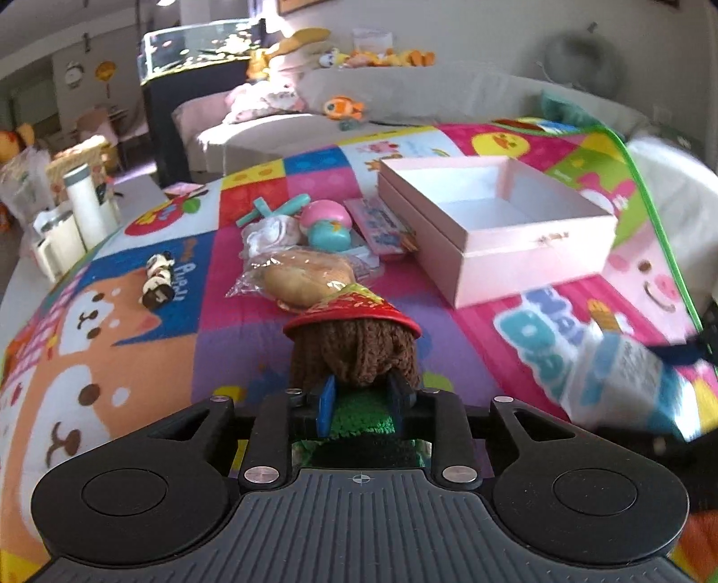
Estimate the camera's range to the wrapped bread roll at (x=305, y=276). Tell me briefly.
Somewhere near 24 centimeters.
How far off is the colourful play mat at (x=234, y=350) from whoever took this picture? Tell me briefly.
Somewhere near 23 centimeters.
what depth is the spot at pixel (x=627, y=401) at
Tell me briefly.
14 centimeters.
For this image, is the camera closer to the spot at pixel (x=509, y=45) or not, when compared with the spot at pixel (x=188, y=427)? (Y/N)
N
